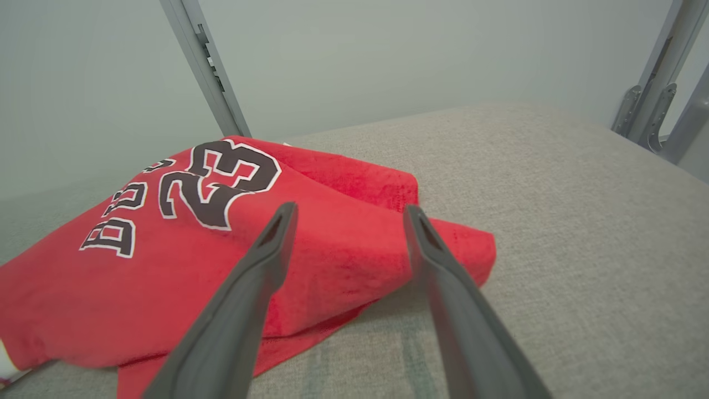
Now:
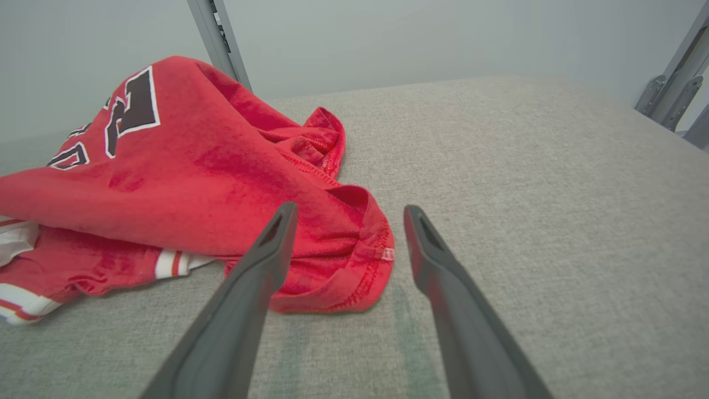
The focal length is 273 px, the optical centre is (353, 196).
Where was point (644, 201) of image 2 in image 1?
[610, 220]
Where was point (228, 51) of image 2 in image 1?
[222, 90]
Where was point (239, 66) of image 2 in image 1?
[234, 105]
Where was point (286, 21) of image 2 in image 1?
[277, 65]
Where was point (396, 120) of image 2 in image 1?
[380, 157]
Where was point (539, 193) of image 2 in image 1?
[511, 220]
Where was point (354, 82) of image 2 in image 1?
[345, 115]
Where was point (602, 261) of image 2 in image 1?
[570, 282]
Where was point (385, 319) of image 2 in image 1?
[374, 351]
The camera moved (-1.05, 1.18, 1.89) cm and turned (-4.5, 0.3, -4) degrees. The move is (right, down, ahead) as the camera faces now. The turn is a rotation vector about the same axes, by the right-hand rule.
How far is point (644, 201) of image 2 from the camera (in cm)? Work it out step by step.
Match in image 1: (610, 220)
Lens distortion: too large to triangulate
Depth by eye ≈ 16.8 cm
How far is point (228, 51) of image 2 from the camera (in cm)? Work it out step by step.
Match in image 1: (222, 90)
Lens distortion: small
Corrected for the turn = (222, 90) rotated by (4.5, -0.3, 4) degrees = (224, 55)
Parallax in x = 224 - 228 = -4 px, too small to triangulate
Depth by eye ≈ 56.6 cm
